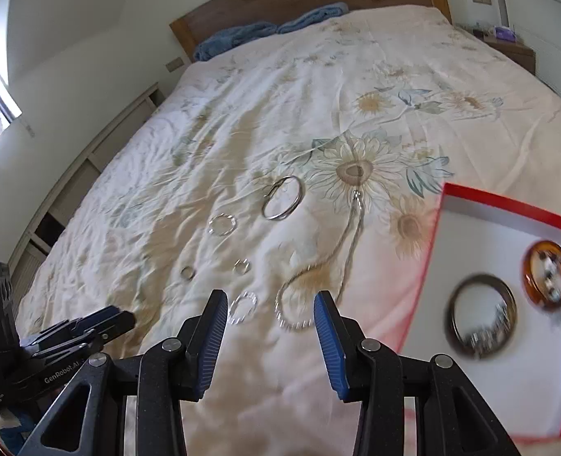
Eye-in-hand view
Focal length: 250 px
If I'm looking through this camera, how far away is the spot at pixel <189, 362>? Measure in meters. 0.069
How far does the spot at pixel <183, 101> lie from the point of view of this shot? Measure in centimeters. 100.6
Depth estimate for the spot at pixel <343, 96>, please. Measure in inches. 18.3
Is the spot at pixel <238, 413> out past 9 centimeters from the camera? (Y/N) Y
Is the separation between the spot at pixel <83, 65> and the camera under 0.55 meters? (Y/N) N
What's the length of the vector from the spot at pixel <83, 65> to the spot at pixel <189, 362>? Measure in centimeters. 206.4
